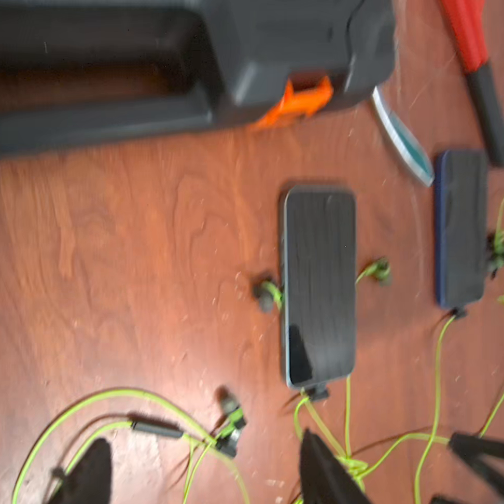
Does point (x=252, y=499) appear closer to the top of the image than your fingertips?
no

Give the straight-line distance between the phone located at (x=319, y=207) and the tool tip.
~0.215 meters

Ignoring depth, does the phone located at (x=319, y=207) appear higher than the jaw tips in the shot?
yes

